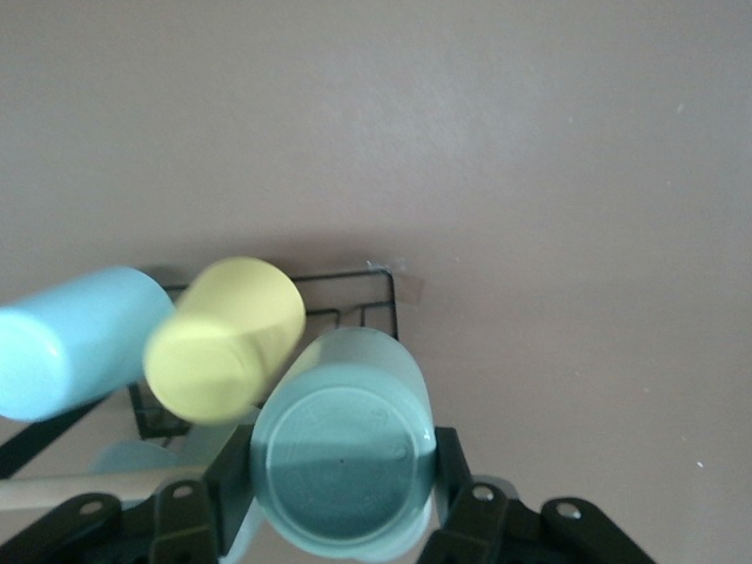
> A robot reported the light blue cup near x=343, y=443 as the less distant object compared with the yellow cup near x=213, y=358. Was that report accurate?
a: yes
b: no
a
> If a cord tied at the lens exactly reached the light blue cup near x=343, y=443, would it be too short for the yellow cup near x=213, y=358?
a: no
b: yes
b
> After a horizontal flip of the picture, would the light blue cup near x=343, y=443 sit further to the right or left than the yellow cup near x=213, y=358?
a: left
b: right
a
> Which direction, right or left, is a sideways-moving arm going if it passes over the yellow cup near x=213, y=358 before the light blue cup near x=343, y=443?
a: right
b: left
a
